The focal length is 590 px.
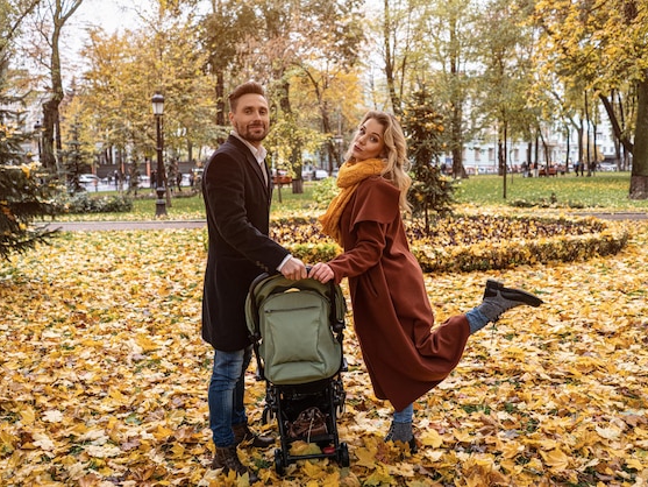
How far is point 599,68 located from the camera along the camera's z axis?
14.7 metres

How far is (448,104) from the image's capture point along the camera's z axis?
98.2 feet

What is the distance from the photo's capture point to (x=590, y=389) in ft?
14.6

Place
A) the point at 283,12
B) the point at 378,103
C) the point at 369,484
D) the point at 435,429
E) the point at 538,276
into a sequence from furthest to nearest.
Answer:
the point at 378,103, the point at 283,12, the point at 538,276, the point at 435,429, the point at 369,484

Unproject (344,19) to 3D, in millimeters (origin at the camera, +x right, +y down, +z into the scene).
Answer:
(1071, -11412, 30248)

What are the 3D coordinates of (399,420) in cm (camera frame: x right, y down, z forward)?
(45, 106, 356)

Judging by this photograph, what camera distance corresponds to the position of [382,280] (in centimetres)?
323

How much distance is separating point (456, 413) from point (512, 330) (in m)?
2.31

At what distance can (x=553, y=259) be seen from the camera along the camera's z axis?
10.0m

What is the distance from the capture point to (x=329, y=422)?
135 inches

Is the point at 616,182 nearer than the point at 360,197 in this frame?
No

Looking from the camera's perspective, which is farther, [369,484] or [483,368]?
[483,368]

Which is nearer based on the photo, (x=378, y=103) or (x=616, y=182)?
(x=616, y=182)

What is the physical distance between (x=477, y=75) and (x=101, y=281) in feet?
84.3

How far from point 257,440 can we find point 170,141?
25.4 meters

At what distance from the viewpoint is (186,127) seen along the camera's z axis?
27.2 metres

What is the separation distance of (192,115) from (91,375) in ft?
72.2

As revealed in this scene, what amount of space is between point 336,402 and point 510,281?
584cm

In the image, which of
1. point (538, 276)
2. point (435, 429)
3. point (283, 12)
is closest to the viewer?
point (435, 429)

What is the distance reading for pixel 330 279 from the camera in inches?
118

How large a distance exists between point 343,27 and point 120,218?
16.0m

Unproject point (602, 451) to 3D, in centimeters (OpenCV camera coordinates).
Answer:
(165, 123, 348)

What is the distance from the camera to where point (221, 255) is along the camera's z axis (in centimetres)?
320
